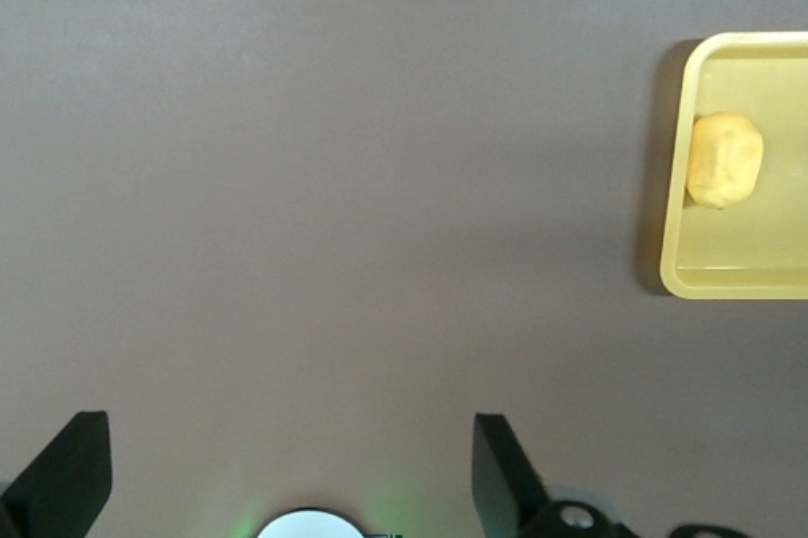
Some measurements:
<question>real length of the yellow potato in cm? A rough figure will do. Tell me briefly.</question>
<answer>Somewhere around 9 cm.</answer>
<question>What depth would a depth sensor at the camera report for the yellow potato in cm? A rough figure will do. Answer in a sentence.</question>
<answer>I'd say 57 cm.</answer>
